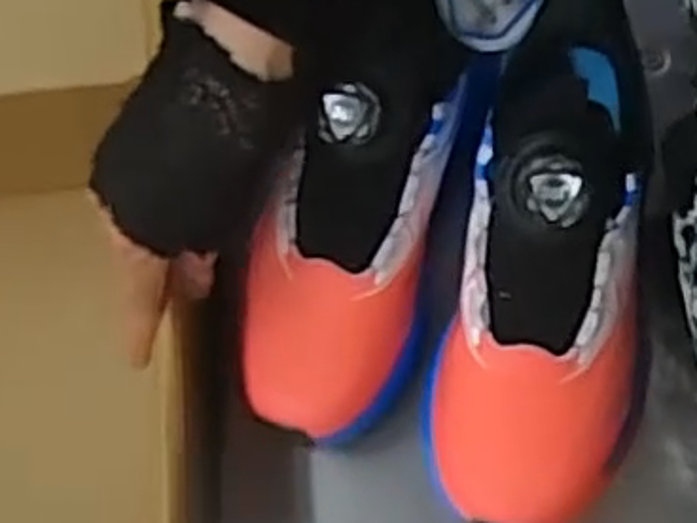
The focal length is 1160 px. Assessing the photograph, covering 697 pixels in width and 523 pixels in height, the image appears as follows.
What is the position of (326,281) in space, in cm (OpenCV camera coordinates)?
(-0.9, 0.8, 49.0)

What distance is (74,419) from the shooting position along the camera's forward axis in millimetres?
590

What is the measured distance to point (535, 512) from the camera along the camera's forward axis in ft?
1.556

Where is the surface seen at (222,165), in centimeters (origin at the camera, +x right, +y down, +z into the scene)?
(-4.7, -3.6, 43.4)

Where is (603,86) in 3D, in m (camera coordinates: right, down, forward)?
(0.116, -0.080, 0.519)

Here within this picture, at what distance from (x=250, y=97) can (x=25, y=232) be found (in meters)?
0.221

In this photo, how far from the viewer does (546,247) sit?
461mm

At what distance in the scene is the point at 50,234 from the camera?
1.950 ft

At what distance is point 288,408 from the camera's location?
49.5 cm

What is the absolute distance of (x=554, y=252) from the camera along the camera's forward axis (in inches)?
18.13

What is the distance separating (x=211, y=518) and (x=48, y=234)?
17.3cm

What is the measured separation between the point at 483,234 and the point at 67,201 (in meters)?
0.240

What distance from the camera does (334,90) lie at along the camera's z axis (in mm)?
454

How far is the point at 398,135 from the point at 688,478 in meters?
0.230

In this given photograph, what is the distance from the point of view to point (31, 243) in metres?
0.591

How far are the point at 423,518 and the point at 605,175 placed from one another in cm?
18.6

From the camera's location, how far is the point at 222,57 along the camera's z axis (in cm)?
41.4

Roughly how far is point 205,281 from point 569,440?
163 millimetres
